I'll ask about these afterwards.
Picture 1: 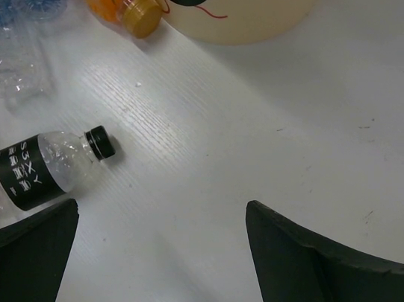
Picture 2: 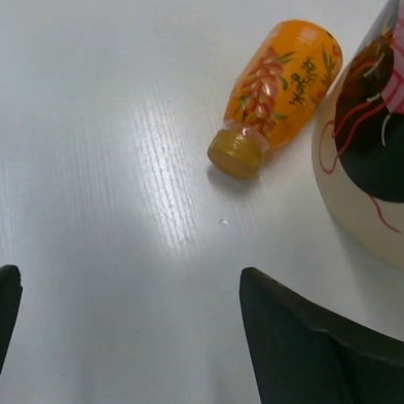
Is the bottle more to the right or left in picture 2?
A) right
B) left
A
